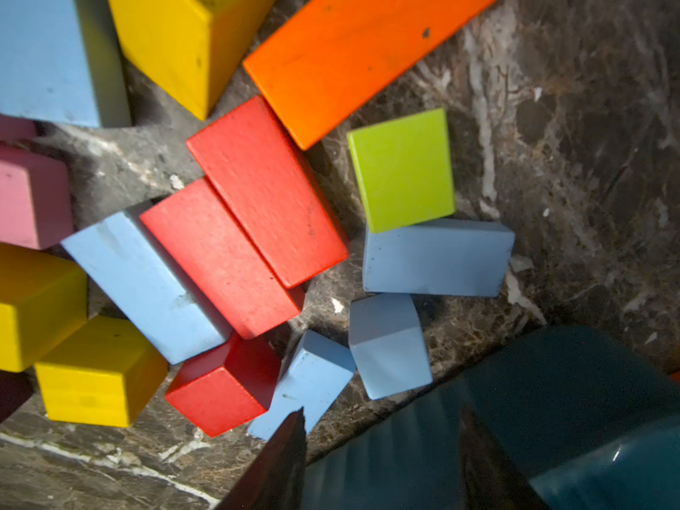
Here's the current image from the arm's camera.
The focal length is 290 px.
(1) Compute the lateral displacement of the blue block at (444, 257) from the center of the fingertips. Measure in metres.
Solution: 0.027 m to the right to line up with the blue block at (444, 257).
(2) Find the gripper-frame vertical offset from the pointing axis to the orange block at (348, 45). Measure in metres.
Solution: The up/down offset of the orange block at (348, 45) from the tool axis, in the gripper frame, is 0.104 m up.
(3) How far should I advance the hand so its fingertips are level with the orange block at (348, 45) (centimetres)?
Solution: It's 4.1 cm.
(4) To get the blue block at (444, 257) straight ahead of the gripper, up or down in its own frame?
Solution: To aim directly at the blue block at (444, 257), the end effector must shift, in its own frame, up.
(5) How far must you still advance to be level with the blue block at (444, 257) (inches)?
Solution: 1.7 in.
